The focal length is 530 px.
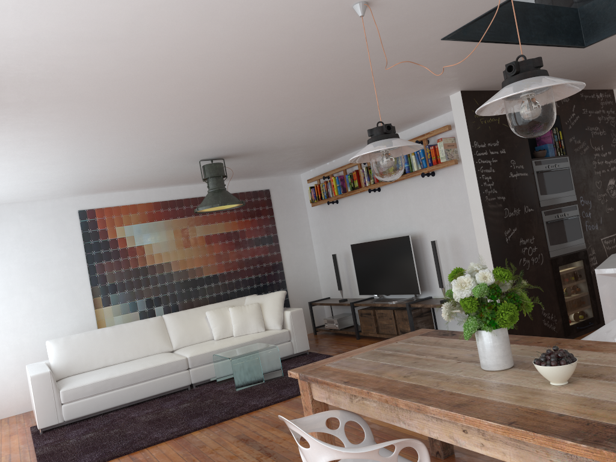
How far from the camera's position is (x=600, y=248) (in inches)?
222

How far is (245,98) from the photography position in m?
3.91

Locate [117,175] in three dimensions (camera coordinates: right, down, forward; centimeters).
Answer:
(-214, -62, 599)

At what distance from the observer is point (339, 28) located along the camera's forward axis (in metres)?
2.92

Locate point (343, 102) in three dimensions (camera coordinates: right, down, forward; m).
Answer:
(0.30, -1.09, 4.53)

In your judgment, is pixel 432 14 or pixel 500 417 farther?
pixel 432 14

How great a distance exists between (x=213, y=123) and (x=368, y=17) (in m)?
1.98

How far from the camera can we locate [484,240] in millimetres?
4861

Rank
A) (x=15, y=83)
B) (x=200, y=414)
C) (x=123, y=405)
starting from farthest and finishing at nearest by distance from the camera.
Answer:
(x=123, y=405), (x=200, y=414), (x=15, y=83)

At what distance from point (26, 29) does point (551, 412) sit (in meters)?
2.53

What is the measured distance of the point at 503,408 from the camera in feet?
5.68

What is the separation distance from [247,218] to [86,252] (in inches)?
90.7

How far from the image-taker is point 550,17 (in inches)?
155

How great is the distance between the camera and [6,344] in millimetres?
6314

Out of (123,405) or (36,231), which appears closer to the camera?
(123,405)

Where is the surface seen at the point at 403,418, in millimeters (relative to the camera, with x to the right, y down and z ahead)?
(378, 738, 2100)

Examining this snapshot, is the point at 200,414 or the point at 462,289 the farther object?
the point at 200,414

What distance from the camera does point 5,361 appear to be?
6290 mm

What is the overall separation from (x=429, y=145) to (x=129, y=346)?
4.09 meters

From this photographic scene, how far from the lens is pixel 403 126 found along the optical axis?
6.09 m

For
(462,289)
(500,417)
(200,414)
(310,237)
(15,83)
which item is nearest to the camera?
(500,417)

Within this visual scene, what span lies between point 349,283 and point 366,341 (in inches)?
44.5

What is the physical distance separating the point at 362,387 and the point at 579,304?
13.0 ft
